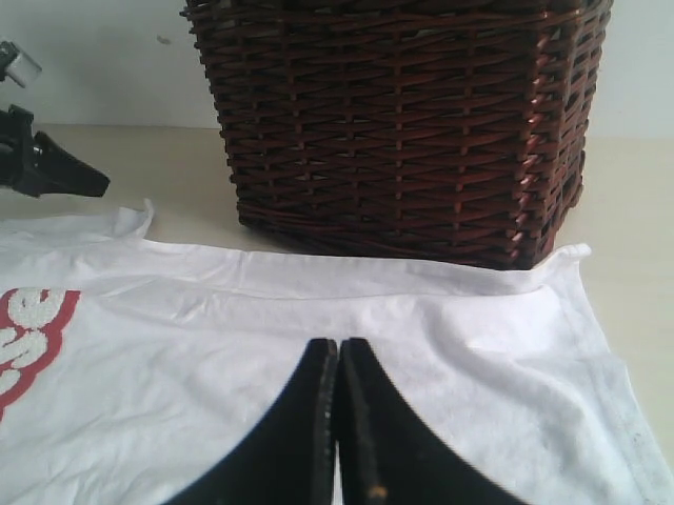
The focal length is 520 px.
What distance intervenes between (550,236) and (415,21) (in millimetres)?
192

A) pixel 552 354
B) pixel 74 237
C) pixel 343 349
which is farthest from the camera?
pixel 74 237

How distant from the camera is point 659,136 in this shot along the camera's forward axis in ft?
1.861

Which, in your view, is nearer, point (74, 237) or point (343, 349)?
point (343, 349)

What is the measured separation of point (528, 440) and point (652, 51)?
44.0 centimetres

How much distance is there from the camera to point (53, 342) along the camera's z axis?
0.361 metres

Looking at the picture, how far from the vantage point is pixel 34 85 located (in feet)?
2.706

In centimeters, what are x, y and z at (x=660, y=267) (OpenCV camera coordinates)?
(23.9, 2.6, 38.5)

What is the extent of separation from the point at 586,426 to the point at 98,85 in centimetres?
77.8

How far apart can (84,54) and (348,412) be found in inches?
32.02

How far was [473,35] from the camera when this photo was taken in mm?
292

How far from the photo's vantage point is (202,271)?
1.388 feet

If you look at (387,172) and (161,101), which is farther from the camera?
(161,101)

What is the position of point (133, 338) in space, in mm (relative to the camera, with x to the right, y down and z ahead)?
(-139, 73, 360)

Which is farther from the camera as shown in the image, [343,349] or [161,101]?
[161,101]

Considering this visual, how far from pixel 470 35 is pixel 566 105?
0.073 metres

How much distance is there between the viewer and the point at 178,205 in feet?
1.809

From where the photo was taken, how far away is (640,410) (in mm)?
279

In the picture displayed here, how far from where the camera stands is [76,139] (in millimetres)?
756

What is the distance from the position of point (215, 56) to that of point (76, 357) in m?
0.237

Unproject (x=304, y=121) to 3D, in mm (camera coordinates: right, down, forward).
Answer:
(-22, -82, 383)

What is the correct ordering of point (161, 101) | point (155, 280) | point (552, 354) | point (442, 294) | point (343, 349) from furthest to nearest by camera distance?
point (161, 101), point (155, 280), point (442, 294), point (552, 354), point (343, 349)

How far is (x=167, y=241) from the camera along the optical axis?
490 millimetres
